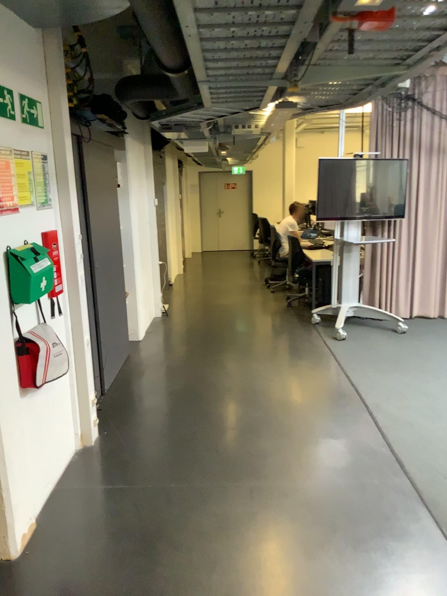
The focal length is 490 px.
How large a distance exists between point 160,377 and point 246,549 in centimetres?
218

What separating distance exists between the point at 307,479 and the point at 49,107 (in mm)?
2529

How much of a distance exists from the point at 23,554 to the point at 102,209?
2554mm

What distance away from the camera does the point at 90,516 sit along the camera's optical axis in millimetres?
2502

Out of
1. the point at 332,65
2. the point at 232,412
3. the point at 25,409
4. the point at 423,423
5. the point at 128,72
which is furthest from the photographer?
the point at 232,412

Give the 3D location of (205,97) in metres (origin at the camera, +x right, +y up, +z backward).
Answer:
(-0.10, 1.06, -2.70)

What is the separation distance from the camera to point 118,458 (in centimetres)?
304

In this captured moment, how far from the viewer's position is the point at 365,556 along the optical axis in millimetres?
2189

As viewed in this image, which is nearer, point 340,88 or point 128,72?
point 340,88

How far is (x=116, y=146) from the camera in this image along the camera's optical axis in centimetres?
423

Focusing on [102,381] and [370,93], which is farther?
[102,381]

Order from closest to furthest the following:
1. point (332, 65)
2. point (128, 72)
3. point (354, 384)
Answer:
point (332, 65) → point (128, 72) → point (354, 384)

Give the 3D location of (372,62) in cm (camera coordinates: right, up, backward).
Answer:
(68, 104, -224)

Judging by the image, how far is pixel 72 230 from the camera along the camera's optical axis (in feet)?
9.92

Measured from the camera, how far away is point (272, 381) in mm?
4152

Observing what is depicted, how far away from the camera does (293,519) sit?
96.3 inches

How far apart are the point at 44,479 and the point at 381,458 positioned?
1926 millimetres

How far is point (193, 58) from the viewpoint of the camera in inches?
73.8

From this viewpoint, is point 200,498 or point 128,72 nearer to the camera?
point 200,498

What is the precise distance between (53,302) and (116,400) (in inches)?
55.0

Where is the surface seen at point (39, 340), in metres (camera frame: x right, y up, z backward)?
(-0.89, -0.24, -2.40)

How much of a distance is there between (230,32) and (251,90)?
94 centimetres

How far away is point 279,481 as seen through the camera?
2760 millimetres
